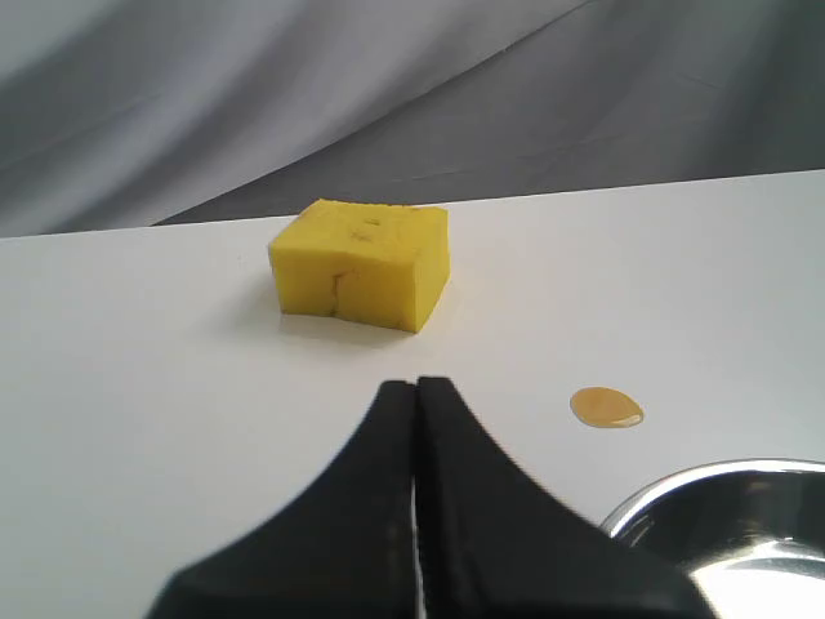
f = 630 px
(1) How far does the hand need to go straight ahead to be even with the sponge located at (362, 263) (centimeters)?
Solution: 34.2 cm
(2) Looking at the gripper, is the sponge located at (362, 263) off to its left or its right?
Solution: left
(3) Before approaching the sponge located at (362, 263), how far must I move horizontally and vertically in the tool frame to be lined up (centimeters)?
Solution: left: 3.7 cm and down: 8.0 cm
